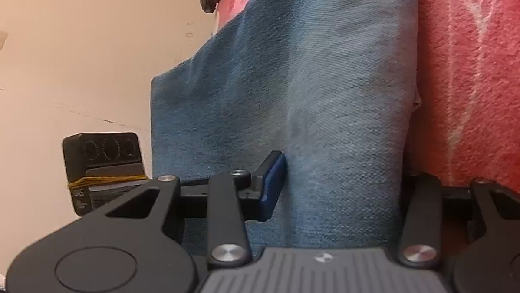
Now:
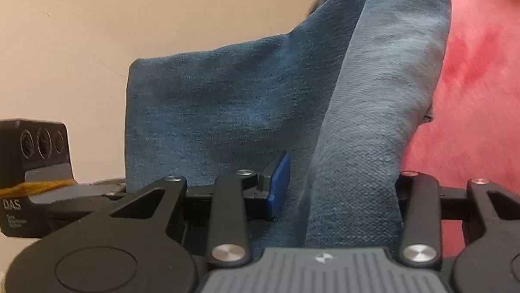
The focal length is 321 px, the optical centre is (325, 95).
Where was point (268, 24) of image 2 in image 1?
[184, 20]
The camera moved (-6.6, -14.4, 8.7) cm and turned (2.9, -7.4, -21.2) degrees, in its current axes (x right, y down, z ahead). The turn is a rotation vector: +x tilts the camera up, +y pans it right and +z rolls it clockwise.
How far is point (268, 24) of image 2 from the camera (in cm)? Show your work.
In image 1: (184, 20)
Lens distortion: too large to triangulate
Depth ~ 126.7 cm
